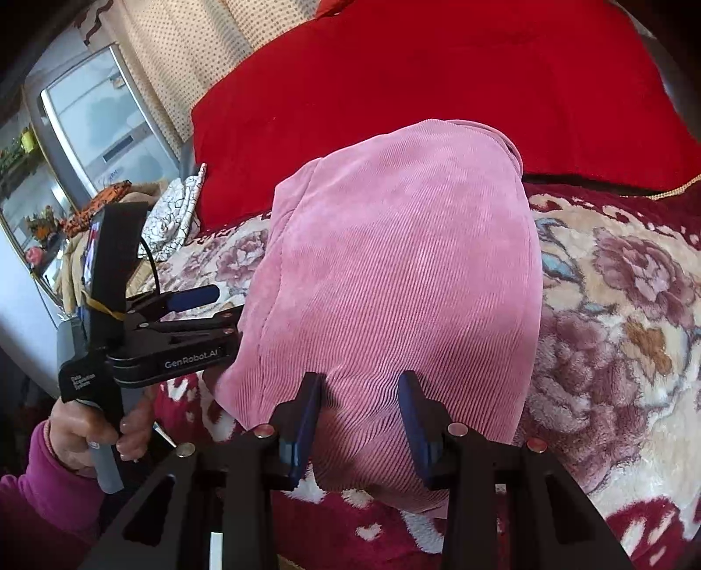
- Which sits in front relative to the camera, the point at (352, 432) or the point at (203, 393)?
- The point at (352, 432)
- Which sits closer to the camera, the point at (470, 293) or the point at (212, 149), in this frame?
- The point at (470, 293)
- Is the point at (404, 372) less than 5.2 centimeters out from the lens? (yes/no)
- No
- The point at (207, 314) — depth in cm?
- 34 centimeters
